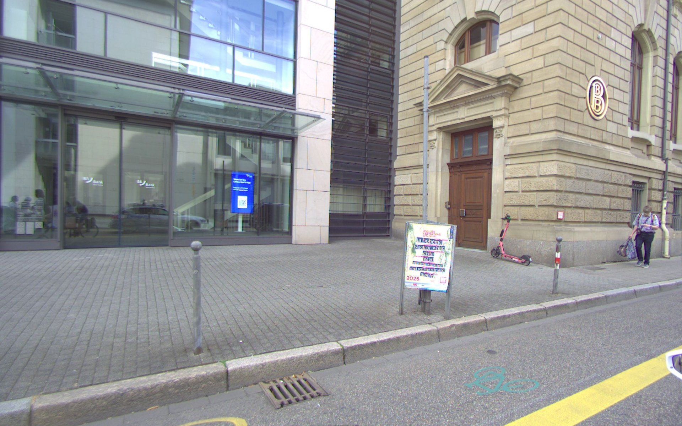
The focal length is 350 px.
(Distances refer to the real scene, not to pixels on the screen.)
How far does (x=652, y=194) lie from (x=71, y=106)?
1828cm

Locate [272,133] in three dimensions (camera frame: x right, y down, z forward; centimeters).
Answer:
(-225, -250, 1104)

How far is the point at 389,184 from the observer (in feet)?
46.6

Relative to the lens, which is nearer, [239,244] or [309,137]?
[239,244]

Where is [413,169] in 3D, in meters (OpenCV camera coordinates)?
(2.66, -1.68, 13.36)

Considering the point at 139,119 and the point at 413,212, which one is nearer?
the point at 139,119

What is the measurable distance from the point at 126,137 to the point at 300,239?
63.8 feet

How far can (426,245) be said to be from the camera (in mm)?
4734

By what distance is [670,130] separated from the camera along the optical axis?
14527mm

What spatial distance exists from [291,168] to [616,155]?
10.2 m

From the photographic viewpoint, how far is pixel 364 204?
13930 millimetres

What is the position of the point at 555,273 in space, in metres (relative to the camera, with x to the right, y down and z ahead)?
(4.85, 1.29, 8.01)

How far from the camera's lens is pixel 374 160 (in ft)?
45.9

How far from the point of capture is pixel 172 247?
9219 millimetres

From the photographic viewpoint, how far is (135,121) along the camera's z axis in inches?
368

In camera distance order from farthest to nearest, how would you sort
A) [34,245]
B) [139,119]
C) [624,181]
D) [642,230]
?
[624,181] → [642,230] → [139,119] → [34,245]

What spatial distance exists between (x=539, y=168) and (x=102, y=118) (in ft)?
38.1

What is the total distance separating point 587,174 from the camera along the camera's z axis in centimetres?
1013

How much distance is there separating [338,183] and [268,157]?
19305 mm

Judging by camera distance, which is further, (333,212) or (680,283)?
(333,212)

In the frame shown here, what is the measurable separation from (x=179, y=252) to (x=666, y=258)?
14.9 m

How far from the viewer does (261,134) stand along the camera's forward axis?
10.9 m

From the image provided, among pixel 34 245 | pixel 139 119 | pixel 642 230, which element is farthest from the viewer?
pixel 642 230
